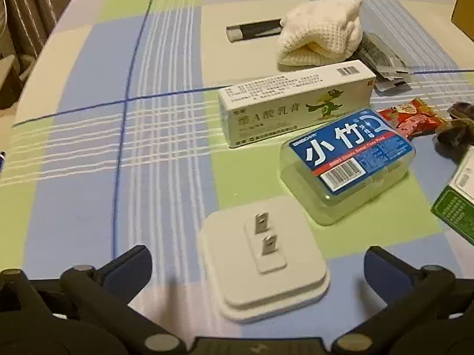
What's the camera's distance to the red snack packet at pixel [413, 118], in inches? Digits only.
9.9
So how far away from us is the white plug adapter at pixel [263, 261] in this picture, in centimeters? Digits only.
16.2
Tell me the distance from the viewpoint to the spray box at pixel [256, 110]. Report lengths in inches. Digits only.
9.2
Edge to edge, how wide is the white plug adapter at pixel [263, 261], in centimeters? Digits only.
6.0
